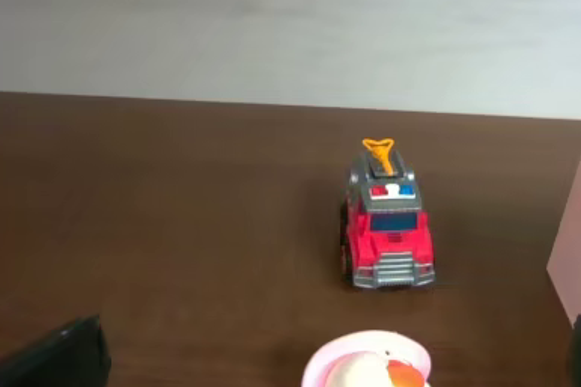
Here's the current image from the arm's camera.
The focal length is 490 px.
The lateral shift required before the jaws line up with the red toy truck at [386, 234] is 0.031 m right.
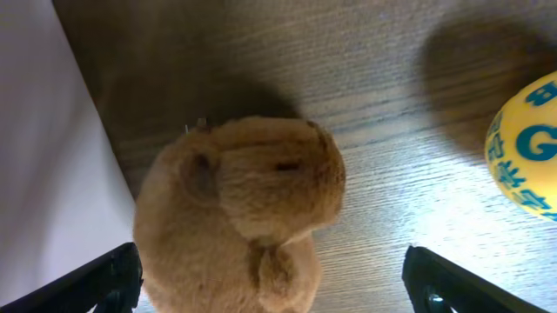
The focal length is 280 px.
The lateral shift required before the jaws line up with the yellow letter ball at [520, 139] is 0.095 m right.
